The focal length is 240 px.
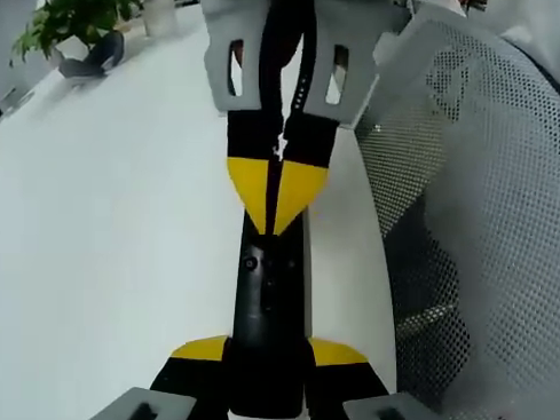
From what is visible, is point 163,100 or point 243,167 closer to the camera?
point 243,167

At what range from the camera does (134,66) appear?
36.1cm

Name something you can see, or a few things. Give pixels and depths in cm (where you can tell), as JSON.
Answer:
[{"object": "white mesh chair", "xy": [499, 221]}, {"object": "potted plant", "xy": [81, 15]}, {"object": "white table", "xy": [87, 244], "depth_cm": 15.6}, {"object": "slim black remote", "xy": [261, 301], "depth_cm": 13.7}]

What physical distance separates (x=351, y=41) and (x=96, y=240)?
0.727 feet

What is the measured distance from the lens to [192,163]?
0.670 ft

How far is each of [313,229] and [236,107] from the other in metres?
0.100

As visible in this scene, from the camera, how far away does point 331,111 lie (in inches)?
4.15

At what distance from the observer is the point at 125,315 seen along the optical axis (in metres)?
0.129

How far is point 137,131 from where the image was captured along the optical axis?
0.235 m

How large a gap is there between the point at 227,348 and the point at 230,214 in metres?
0.103

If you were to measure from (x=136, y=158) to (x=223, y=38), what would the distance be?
0.168 meters

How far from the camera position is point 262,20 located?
86 mm

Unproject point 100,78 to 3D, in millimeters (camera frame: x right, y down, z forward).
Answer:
(-377, -286, 351)

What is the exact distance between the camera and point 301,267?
0.150 m

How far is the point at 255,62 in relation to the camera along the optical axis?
0.320ft

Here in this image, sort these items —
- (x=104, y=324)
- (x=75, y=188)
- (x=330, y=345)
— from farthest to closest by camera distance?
(x=75, y=188) > (x=104, y=324) > (x=330, y=345)

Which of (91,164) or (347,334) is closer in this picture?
(347,334)

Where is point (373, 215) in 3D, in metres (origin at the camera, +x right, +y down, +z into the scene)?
(0.073, 0.004, 0.179)
